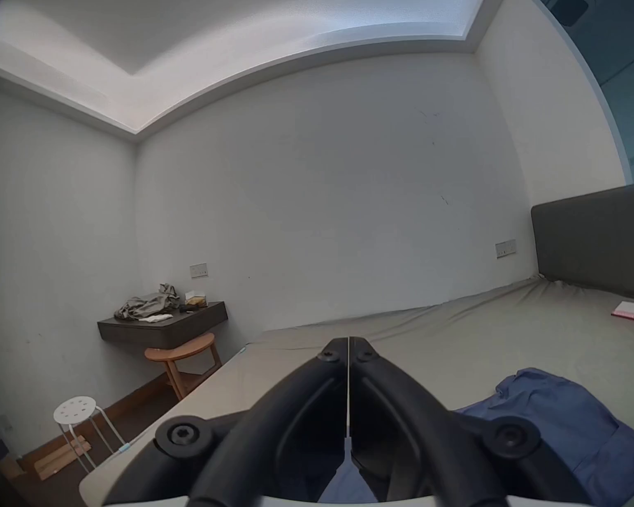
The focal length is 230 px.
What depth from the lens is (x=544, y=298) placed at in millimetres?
819

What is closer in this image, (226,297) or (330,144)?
(330,144)

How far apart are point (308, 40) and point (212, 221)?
157.0cm

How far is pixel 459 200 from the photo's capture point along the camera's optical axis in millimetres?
1264

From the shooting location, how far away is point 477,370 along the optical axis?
58.5 centimetres

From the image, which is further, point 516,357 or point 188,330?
point 188,330

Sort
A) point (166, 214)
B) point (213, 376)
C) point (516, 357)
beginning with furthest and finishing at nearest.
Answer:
point (166, 214) > point (213, 376) > point (516, 357)

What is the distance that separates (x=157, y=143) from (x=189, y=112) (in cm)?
44.6

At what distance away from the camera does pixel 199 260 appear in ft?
5.451

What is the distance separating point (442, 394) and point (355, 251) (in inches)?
38.68

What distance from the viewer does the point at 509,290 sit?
3.645 ft

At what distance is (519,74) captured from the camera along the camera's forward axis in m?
0.782

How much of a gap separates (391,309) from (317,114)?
1.397 metres

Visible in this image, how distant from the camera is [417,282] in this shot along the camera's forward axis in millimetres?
1351

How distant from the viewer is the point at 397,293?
1.380 meters

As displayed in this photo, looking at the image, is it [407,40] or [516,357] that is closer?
[516,357]

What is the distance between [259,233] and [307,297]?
1.728 feet

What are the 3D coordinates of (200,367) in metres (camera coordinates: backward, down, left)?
(-1.700, 0.966, 1.004)

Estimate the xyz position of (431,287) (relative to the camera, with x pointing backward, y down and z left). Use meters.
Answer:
(-1.333, 0.223, -0.707)

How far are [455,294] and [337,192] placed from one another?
1.002 m

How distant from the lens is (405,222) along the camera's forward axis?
1.347 meters

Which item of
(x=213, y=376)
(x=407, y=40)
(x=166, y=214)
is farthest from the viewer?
(x=166, y=214)

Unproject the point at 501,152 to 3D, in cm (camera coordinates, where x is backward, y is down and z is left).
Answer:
(-116.9, -69.7, -126.3)
